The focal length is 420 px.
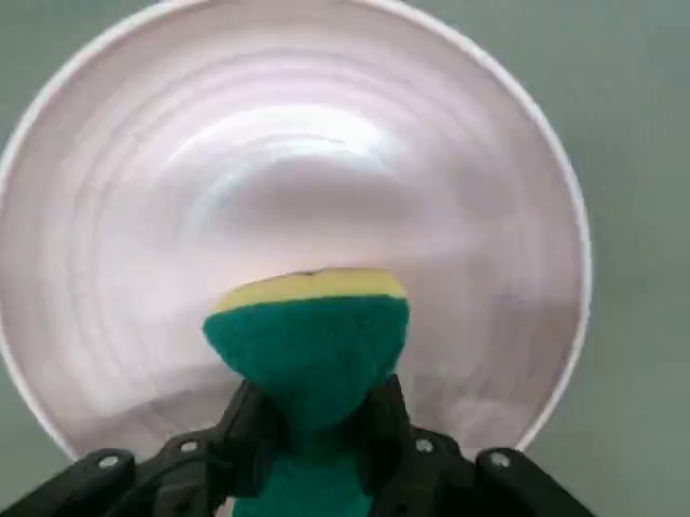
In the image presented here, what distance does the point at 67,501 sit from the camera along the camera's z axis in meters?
0.08

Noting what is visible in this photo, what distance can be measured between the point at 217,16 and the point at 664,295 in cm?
18.9

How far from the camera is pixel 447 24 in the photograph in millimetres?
137

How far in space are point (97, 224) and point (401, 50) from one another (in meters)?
0.12

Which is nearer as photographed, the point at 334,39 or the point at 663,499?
the point at 334,39

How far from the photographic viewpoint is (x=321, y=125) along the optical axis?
14.3cm

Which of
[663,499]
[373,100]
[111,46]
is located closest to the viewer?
[111,46]

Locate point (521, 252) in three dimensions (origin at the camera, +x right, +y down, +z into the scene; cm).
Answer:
(6.2, -0.4, 14.8)

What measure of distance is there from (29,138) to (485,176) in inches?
5.63

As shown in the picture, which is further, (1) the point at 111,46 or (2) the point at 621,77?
(2) the point at 621,77

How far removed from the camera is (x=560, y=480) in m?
0.19

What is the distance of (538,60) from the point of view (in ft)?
0.46

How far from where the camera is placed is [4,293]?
139mm

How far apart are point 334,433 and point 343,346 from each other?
2.8 centimetres

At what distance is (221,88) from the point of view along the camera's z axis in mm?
136

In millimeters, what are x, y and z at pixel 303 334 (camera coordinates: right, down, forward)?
(-13, 21, 123)

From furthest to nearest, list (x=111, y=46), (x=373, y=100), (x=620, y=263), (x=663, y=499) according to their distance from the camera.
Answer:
1. (x=663, y=499)
2. (x=620, y=263)
3. (x=373, y=100)
4. (x=111, y=46)

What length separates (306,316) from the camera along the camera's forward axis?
0.12 meters

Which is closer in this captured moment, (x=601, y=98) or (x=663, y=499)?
(x=601, y=98)

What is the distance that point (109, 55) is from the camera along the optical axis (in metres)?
0.12

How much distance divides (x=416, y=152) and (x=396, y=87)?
22 mm

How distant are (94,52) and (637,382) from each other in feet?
0.75

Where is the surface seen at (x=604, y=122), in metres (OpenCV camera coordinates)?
(0.091, -0.050, 0.147)
